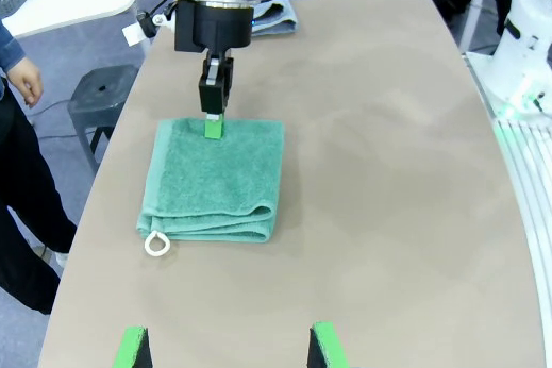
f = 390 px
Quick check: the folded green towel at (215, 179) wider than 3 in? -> yes
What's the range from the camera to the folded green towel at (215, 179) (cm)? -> approximately 48 cm
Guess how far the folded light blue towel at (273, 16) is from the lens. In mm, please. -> approximately 629 mm
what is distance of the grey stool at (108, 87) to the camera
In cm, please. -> approximately 137 cm
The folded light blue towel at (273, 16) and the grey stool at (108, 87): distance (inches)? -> approximately 37 in
